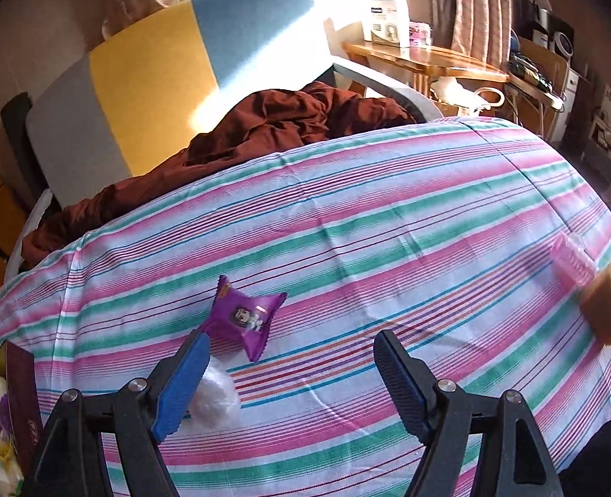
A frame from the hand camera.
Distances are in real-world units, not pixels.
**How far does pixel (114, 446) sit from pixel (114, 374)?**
approximately 72 millimeters

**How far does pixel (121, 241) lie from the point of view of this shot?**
approximately 274 millimeters

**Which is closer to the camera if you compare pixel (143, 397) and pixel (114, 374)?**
pixel (143, 397)

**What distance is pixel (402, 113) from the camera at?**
approximately 450 millimeters

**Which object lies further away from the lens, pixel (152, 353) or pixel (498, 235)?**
pixel (498, 235)

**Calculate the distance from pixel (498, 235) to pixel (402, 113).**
approximately 347 millimeters

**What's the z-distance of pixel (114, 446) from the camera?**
approximately 126 millimeters

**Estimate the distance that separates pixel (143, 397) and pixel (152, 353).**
approximately 157 millimeters

